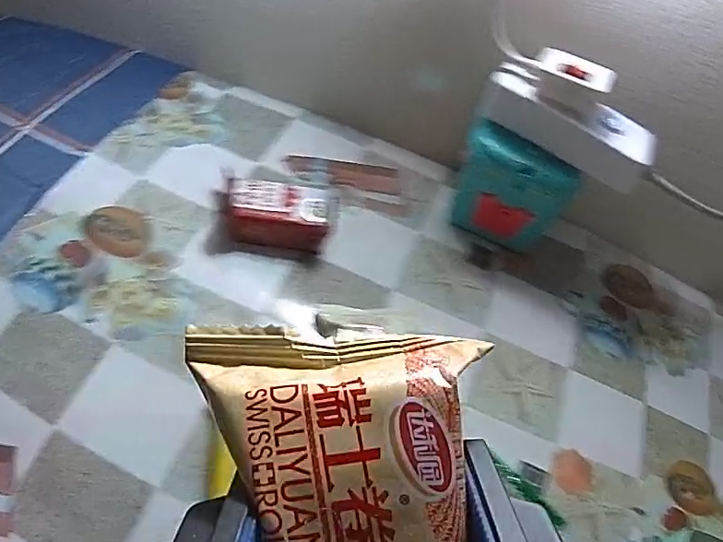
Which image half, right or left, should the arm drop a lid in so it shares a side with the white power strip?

right

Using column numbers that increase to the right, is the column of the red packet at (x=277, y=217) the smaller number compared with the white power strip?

yes

